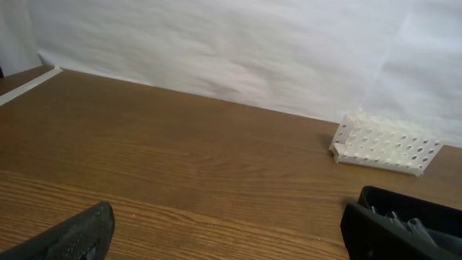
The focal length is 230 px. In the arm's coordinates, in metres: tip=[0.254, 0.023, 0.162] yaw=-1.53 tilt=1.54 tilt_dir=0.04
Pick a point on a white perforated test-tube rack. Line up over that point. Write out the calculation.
White perforated test-tube rack: at (377, 141)
Where the gripper would land: below the image
Gap right in the image ≈ 0.288 m
Gap up in the image ≈ 0.328 m
Image right, in the arm's axes = (cos(yaw), sin(yaw)) = (cos(-1.53), sin(-1.53)) = (0.041, -0.999)
Image up, in the arm's axes = (-sin(yaw), cos(yaw)) = (0.999, 0.041)
Move = gap right × image right + gap up × image up = 0.288 × (0.041, -0.999) + 0.328 × (0.999, 0.041) = (0.339, -0.274) m
Target = tip + move = (0.254, 0.023) + (0.339, -0.274) = (0.593, -0.251) m
Length of the move = √(0.339² + (-0.274)²) = 0.436 m
Lined up before the move (within 0.02 m)? 0.436 ≥ 0.02, so no
